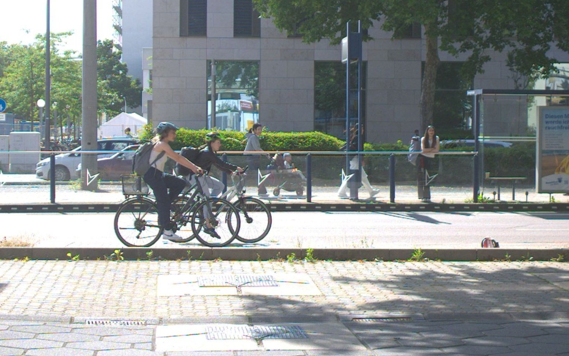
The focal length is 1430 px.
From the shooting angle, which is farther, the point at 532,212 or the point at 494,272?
the point at 532,212

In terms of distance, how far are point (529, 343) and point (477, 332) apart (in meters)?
0.63

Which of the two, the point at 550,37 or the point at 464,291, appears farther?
the point at 550,37

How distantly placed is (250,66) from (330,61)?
12.3 ft

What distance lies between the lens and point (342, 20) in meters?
54.0

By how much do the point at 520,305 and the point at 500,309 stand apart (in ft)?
1.00

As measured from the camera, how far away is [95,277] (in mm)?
14737

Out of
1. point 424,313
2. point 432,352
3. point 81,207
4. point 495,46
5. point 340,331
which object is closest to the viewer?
point 432,352

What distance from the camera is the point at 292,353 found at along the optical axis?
10.4m

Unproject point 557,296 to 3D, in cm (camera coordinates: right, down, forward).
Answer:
(258, 111, 1358)

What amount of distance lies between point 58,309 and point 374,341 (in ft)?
10.2

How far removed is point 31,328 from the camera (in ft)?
37.8

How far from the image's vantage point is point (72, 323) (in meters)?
11.9

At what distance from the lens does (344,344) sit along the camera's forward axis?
10674 mm

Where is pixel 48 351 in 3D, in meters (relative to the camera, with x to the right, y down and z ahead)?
(-1.69, 1.23, 10.23)

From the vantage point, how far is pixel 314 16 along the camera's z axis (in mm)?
56573

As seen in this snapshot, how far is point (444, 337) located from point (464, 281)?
3.46 meters

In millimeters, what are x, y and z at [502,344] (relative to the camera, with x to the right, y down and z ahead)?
(1636, 1244, 10800)

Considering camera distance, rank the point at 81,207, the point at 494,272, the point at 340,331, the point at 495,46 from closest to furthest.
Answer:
1. the point at 340,331
2. the point at 494,272
3. the point at 81,207
4. the point at 495,46

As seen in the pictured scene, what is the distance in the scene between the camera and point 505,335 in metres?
11.3

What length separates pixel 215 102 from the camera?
66.4 meters

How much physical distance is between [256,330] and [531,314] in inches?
106
